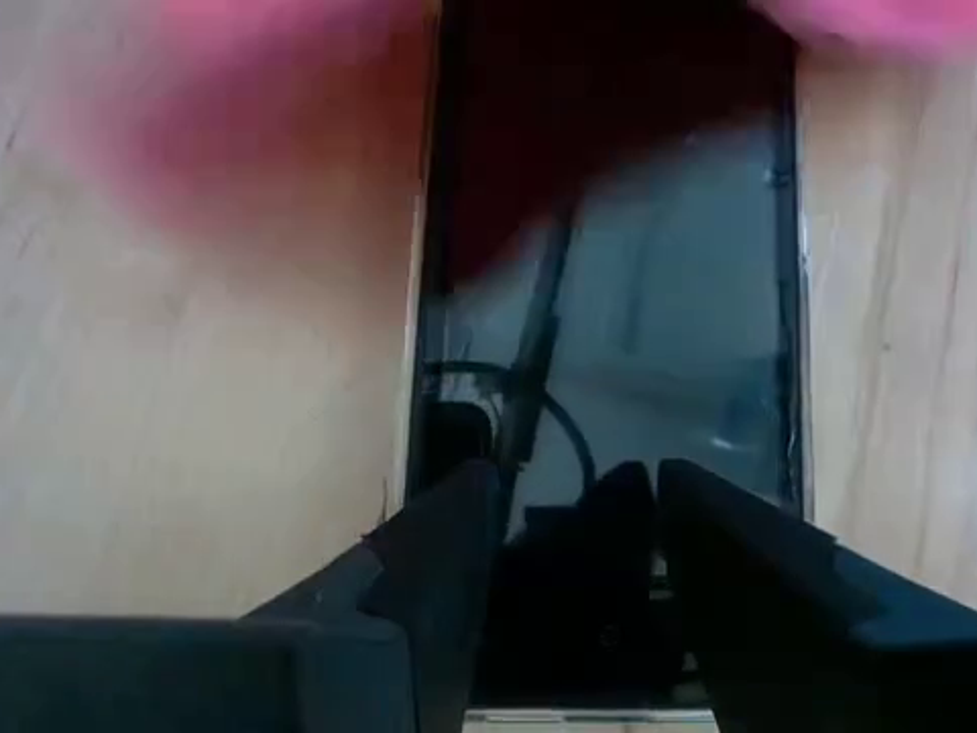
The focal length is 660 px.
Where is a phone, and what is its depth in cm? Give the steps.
Position in the image: (611, 334)
Edge pixels: (416, 360), (802, 360)
Apparent size = 802 − 416 = 386 px
Real size ≈ 7.0 cm
Distance = focal length × real size / apparent size = 660 × 7.0 / 386 = 12.0 cm
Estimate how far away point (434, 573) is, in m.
0.074
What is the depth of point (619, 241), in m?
0.123
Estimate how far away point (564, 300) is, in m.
0.120
